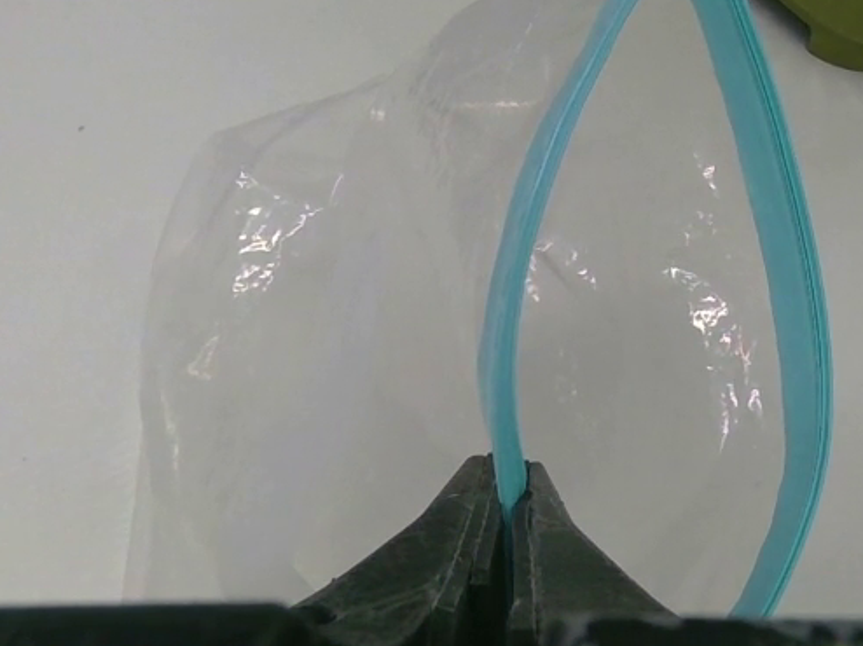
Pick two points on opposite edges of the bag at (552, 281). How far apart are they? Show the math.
Actual span ≈ 34.0 cm
Edge pixels: (154, 270), (819, 289)
Span in the image = √((819 - 154)² + (289 - 270)²) = 665 px
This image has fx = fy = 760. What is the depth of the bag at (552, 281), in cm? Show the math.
Distance from the camera = focal length · actual span / span in the image = 760 · 34.0 / 665 = 38.9 cm
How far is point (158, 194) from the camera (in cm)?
37.8
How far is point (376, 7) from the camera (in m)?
0.443
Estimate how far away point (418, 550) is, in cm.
9.5
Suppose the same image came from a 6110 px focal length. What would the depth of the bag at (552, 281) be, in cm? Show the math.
Distance from the camera = focal length · actual span / span in the image = 6110 · 34.0 / 665 = 312.4 cm
